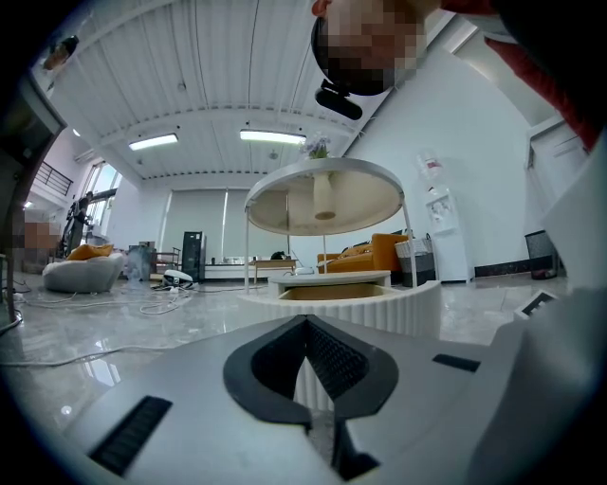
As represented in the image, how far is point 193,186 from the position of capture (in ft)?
10.42

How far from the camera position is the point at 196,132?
199.6cm

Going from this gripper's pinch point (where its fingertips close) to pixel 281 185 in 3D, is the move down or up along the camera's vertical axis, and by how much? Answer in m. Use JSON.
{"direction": "up", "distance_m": 0.201}

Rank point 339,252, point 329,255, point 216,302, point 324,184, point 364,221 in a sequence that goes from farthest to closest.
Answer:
1. point 339,252
2. point 329,255
3. point 216,302
4. point 364,221
5. point 324,184

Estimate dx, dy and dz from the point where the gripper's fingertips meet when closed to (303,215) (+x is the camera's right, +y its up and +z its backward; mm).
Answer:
(-12, 161, -442)

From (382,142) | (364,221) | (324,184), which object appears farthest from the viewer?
(382,142)

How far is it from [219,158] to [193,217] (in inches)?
64.41

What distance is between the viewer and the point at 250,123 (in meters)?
2.04

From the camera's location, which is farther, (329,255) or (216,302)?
(329,255)

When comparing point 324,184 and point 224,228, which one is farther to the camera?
point 224,228

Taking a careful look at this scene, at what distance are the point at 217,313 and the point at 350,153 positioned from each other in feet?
11.48

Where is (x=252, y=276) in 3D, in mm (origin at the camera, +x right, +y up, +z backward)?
(-1222, -797, -3259)

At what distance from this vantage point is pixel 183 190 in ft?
10.33

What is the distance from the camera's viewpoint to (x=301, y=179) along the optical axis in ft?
1.08

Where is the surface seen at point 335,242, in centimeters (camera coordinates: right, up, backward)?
(77.1, 2.0, -347.9)

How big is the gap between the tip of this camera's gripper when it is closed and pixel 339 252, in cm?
331.7

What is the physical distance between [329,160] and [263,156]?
11.576 feet

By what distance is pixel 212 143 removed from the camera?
2.38 m

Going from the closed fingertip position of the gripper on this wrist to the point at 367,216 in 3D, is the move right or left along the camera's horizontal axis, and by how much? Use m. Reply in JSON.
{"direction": "right", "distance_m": 0.249}

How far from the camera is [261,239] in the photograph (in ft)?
11.88

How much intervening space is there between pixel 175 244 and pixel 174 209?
0.98 m

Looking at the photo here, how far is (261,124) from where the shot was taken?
6.892 feet

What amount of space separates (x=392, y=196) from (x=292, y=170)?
30.9 centimetres

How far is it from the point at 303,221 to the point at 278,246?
3185 mm

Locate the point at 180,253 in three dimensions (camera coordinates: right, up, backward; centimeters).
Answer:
(-288.9, -24.8, -274.3)

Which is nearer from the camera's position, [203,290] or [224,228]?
[203,290]

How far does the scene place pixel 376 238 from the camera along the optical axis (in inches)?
54.12
